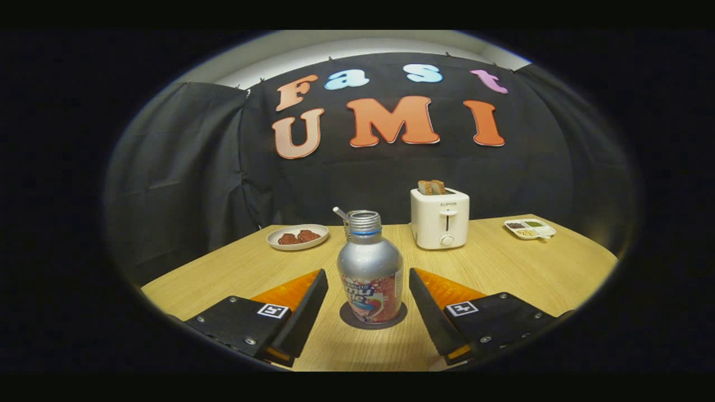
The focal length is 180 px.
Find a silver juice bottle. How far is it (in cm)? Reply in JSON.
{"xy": [370, 267], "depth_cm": 17.4}
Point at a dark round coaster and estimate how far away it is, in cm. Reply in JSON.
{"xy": [374, 325], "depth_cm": 20.9}
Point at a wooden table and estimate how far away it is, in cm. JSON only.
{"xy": [503, 268], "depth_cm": 27.3}
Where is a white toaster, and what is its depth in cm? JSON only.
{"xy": [439, 218], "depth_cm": 41.1}
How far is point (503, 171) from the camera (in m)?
0.62
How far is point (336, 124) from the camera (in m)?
0.78
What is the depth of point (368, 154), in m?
0.77
